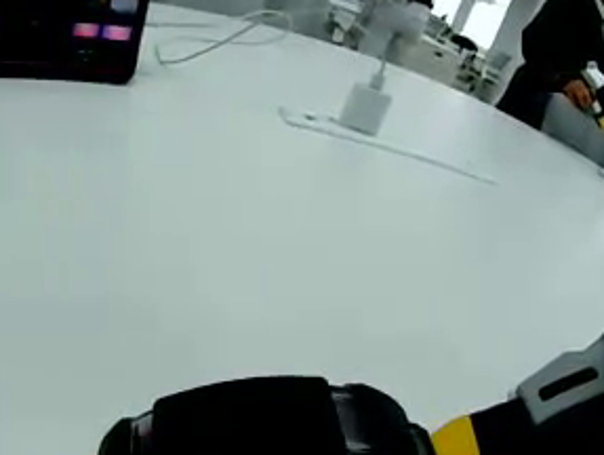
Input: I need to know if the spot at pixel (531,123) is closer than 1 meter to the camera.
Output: No
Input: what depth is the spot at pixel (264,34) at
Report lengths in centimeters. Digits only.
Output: 82.6
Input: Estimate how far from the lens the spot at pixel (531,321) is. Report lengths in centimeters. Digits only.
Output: 30.4
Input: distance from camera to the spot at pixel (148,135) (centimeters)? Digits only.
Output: 33.3
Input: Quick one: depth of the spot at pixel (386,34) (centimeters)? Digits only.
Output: 246.1
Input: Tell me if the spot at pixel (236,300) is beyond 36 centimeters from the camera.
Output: No
